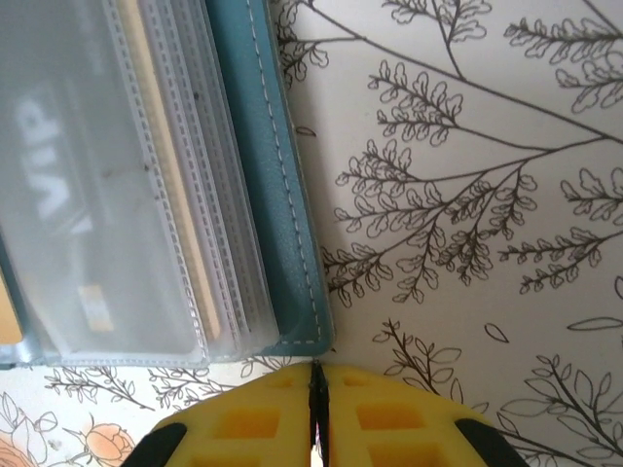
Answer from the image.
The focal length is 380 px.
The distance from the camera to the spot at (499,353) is 80 mm.
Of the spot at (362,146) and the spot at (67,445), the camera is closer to the spot at (362,146).
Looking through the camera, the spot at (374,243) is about 82 mm away.
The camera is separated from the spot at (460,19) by 69 mm.
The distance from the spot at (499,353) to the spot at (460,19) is 67 mm.
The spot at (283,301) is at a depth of 88 mm.
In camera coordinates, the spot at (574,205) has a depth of 70 mm.
